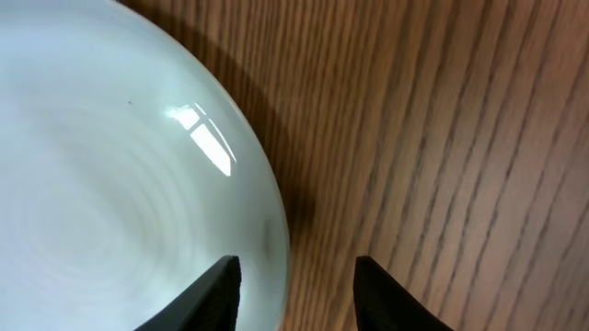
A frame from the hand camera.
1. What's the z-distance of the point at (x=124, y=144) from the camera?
About 11.4 centimeters from the camera.
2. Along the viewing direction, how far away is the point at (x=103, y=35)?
I'd say 9.9 centimeters.
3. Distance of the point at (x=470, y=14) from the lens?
The depth is 9.9 centimeters.
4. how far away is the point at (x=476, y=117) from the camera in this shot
Looks like 10.8 centimeters.
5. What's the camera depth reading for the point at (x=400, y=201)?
Maybe 11.7 centimeters.
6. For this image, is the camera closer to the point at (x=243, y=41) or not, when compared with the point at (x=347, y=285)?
Yep.
